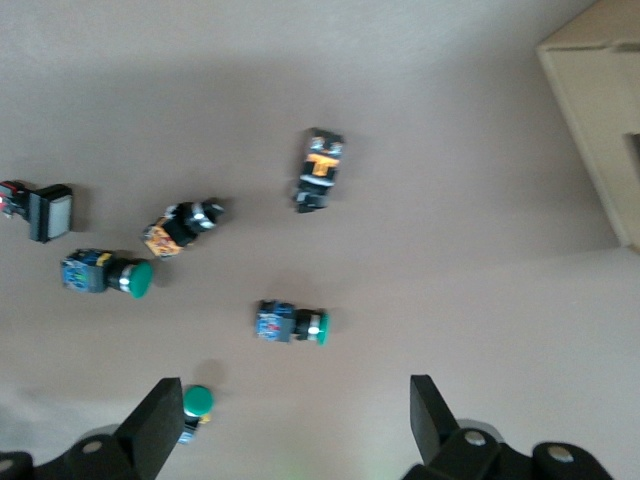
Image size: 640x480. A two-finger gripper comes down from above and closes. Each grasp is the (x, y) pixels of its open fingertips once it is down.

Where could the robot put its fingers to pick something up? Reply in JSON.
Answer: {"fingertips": [[252, 316], [332, 321]]}

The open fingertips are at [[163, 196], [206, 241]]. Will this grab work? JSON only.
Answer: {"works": true}

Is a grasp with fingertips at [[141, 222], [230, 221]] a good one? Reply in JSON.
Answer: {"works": true}

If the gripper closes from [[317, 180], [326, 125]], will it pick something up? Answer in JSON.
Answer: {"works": false, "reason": "finger_hits_object"}

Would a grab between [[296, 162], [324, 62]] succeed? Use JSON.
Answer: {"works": false, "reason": "finger_hits_object"}

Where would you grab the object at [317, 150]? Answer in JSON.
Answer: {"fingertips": [[290, 164], [342, 179]]}

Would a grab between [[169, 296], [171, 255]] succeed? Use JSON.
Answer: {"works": false, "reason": "misses"}

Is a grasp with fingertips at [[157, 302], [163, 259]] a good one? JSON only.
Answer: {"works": false, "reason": "slips"}

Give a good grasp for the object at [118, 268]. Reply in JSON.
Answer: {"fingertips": [[146, 252], [148, 293]]}

